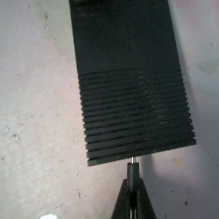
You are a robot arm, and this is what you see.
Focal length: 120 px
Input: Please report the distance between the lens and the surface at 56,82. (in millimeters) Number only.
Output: 108
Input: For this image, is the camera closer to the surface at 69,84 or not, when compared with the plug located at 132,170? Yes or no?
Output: no
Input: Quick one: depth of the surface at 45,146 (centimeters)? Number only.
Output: 10.3
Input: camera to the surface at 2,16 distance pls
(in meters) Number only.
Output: 0.116
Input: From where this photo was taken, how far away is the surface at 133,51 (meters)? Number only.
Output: 0.094
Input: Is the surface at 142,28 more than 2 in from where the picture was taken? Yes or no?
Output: yes
